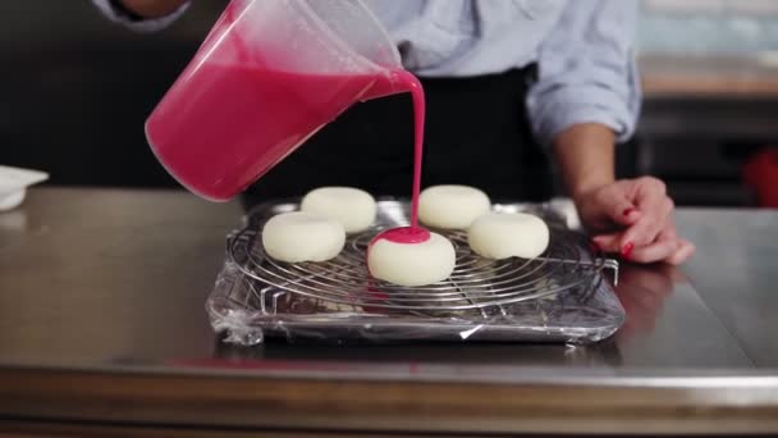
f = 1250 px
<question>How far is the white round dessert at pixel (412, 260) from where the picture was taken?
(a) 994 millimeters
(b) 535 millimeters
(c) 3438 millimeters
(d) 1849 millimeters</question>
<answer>(a)</answer>
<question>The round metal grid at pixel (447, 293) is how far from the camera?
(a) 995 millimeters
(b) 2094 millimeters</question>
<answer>(a)</answer>
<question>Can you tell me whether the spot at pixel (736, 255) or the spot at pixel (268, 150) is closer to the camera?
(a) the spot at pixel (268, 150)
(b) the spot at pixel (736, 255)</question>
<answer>(a)</answer>
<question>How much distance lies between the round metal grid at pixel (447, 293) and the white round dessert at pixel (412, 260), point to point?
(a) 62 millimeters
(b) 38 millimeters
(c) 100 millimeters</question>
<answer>(b)</answer>
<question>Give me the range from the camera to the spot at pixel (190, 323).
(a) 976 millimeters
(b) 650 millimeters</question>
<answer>(a)</answer>
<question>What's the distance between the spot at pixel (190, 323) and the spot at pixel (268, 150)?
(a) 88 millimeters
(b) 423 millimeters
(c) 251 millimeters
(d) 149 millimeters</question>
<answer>(d)</answer>
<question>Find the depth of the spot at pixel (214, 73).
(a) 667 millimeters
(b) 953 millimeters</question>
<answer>(b)</answer>
